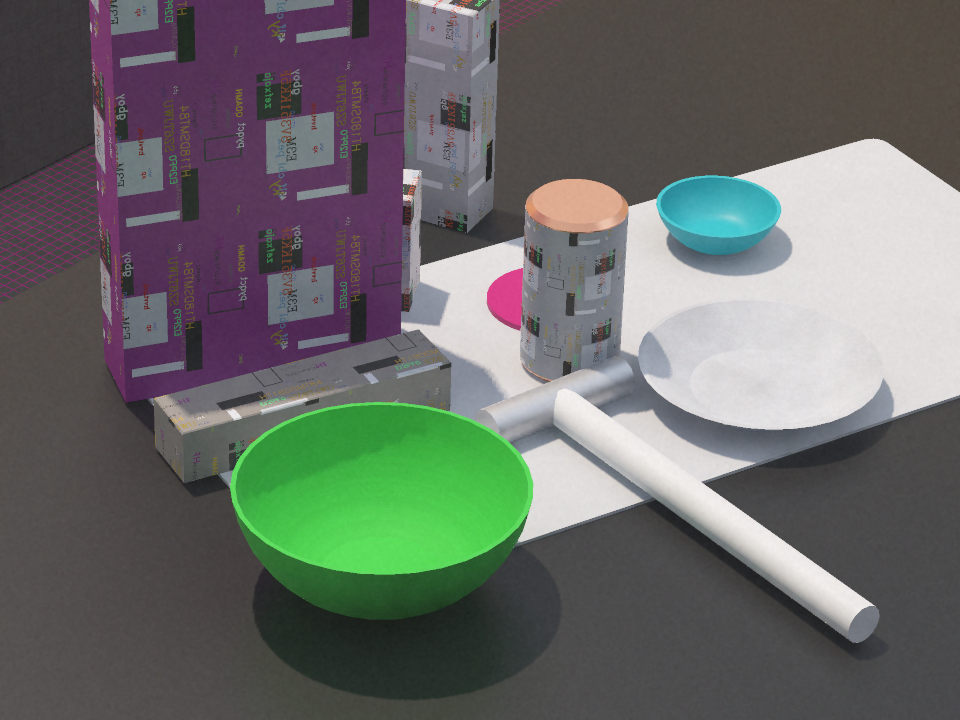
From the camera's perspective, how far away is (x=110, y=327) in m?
2.062

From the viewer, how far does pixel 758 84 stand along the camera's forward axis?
2461 millimetres

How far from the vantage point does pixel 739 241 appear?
220.6 cm

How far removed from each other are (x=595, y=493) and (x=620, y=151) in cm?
44.9

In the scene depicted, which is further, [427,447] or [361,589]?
[427,447]

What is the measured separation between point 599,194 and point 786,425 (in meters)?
0.191

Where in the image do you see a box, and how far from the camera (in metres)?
(290, 391), 2.003 metres

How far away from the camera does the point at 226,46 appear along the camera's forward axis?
6.386ft

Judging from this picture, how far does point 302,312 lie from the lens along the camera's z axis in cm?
206.7

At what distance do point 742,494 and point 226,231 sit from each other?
0.364 metres

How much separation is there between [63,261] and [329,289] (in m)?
1.660

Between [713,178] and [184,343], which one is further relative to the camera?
[713,178]

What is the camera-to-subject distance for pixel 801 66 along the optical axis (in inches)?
97.98

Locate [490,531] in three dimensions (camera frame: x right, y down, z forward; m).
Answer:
(0.006, 0.102, 1.906)

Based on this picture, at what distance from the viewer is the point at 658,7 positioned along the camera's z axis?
2.570 metres

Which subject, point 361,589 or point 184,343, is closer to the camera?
point 361,589

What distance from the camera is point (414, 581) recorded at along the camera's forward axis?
180.1 centimetres

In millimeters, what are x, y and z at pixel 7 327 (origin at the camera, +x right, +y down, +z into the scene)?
(-315, -22, 2134)
